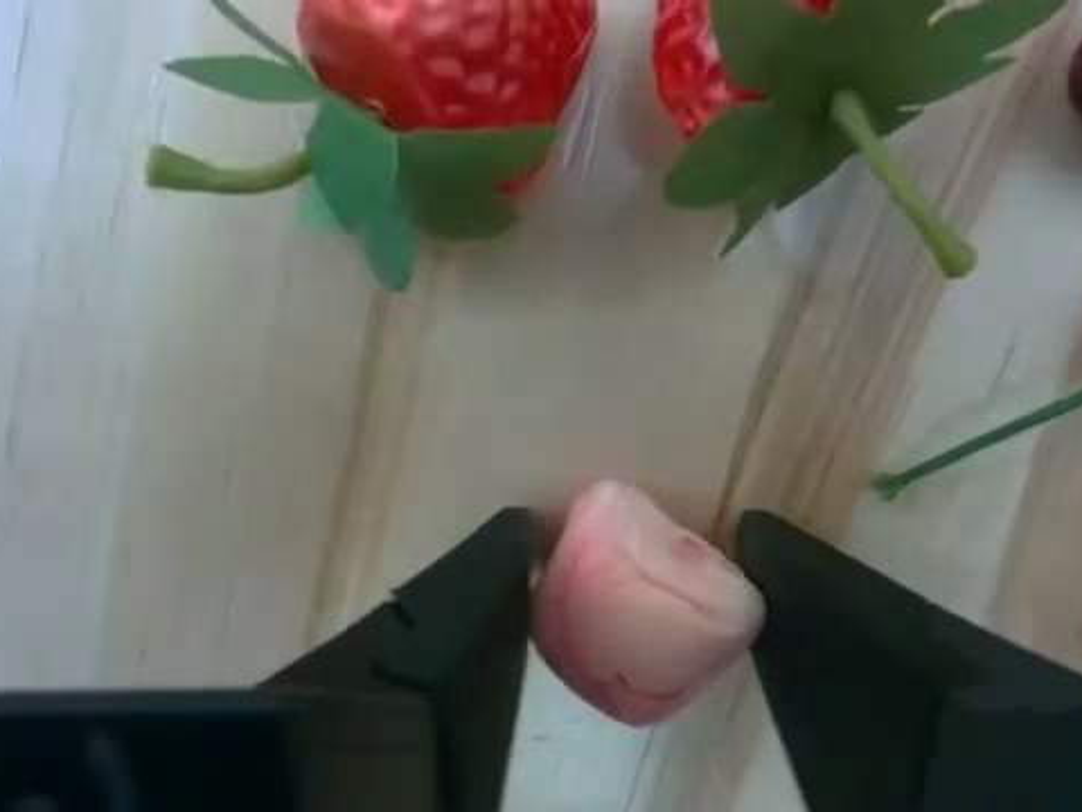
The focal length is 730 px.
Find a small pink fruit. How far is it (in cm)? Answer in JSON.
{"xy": [641, 607], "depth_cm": 8.6}
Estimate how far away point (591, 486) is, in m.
0.107
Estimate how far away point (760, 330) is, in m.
0.104
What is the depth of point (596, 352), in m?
0.104
